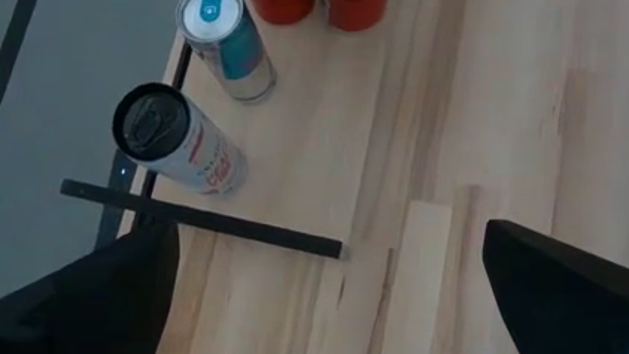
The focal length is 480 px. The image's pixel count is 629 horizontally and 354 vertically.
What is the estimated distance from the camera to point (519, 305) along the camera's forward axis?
0.097 m

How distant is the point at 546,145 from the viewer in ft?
1.583

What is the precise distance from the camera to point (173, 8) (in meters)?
1.504

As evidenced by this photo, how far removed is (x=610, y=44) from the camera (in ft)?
1.627

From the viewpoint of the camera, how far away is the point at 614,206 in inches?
18.29

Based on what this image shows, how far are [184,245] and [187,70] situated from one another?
187 millimetres

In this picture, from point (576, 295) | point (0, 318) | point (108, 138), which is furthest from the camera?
point (108, 138)

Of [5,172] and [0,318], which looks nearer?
[0,318]

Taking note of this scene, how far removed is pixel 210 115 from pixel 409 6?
24.8 centimetres

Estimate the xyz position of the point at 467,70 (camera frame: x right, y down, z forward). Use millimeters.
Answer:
(160, -111, 506)

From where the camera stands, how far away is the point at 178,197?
0.468m

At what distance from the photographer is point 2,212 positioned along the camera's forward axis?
1423 millimetres

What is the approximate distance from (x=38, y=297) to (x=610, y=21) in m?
0.583

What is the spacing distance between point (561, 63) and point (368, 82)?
8.06 inches

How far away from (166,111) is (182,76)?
21.7 cm

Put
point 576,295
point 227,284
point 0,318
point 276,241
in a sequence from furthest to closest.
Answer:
point 227,284 → point 276,241 → point 576,295 → point 0,318

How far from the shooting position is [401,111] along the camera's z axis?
1.656ft

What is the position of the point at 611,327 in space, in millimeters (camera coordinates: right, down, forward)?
(44, 22, 73)

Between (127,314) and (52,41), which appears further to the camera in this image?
(52,41)

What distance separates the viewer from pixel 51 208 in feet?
4.628

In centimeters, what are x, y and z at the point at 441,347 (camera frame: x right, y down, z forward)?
(11.8, 15.8, 45.6)

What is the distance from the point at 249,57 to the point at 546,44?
318mm

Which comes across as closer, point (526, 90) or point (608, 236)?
point (608, 236)
